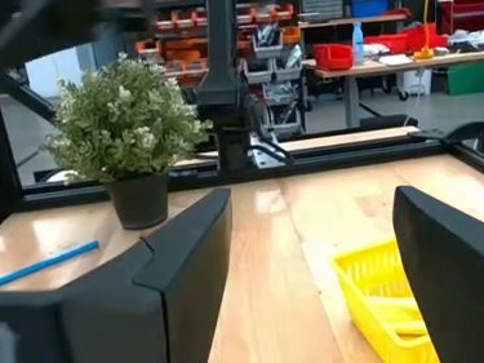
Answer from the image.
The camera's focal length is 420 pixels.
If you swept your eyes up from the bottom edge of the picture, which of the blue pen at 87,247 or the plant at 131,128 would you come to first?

The blue pen.

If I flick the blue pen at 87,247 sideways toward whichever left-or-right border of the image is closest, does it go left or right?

Left.

